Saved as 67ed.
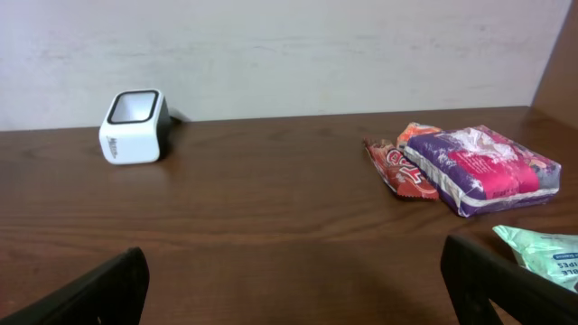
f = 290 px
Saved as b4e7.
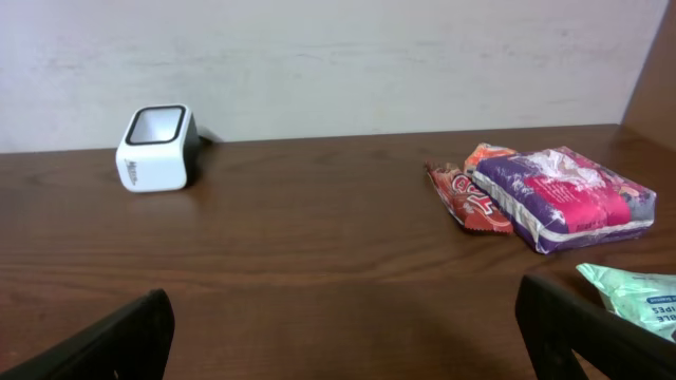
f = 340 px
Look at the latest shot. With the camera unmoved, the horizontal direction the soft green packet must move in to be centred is left.
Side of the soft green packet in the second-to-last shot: right.
